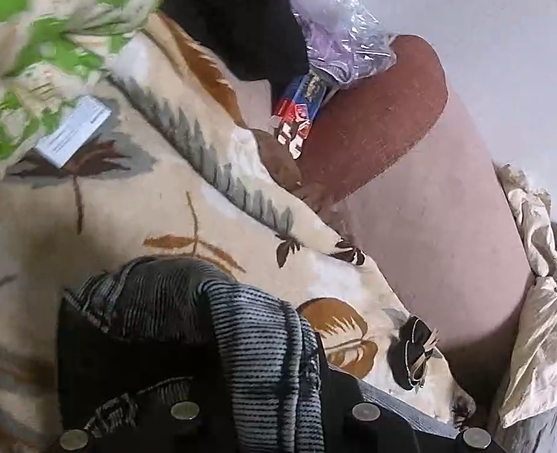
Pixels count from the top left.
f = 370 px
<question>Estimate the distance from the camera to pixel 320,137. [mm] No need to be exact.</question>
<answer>Pixel 320,137 sits about 461 mm away.</answer>
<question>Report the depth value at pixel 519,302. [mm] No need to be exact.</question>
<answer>568 mm, roughly.</answer>
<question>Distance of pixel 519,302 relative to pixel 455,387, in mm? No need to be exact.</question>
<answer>Around 198 mm, point to point.</answer>
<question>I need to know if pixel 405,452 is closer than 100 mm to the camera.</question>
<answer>Yep.</answer>
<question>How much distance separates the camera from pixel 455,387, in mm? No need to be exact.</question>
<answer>Depth: 565 mm.</answer>
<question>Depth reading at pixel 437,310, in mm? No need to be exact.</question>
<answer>The camera is 532 mm from pixel 437,310.</answer>
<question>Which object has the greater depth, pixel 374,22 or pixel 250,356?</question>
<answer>Looks like pixel 374,22.</answer>
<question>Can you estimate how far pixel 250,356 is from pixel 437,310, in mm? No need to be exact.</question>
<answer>The distance is about 523 mm.</answer>
